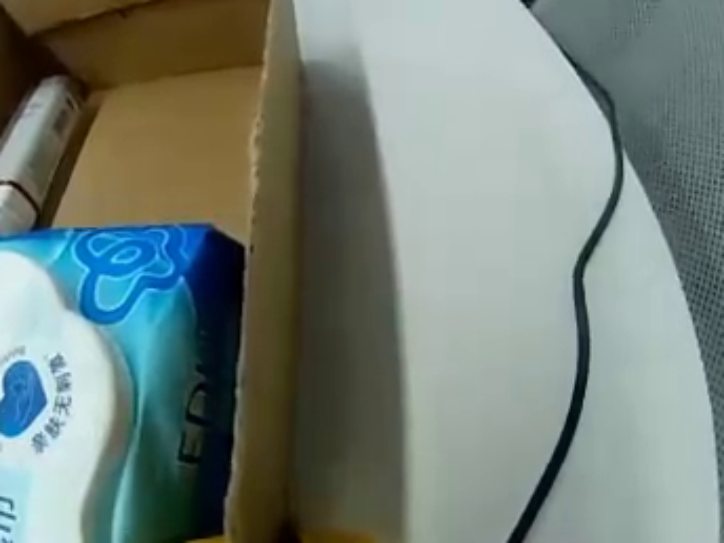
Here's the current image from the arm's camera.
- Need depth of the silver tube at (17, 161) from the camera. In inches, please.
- 5.7 inches
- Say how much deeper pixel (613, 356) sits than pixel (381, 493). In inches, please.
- 1.1 inches
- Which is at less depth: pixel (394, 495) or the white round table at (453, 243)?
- pixel (394, 495)
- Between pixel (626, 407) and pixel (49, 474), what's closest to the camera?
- pixel (49, 474)
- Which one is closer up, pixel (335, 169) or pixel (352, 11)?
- pixel (335, 169)
